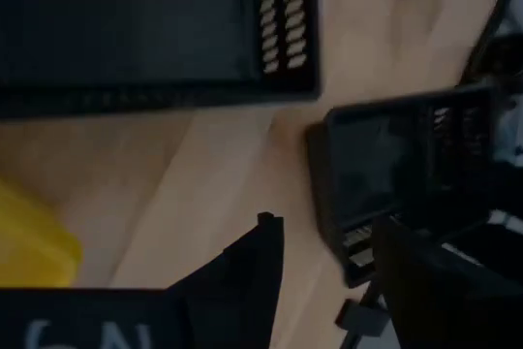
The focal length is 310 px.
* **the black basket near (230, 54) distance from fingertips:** 13.5 cm
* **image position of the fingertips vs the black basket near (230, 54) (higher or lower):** lower
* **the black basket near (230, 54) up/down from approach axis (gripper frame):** up: 6.1 cm
